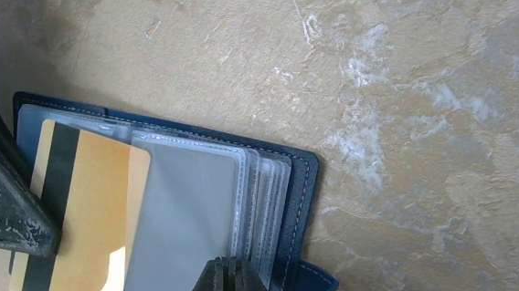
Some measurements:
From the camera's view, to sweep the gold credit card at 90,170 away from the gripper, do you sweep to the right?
no
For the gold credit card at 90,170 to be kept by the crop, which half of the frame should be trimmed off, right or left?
right
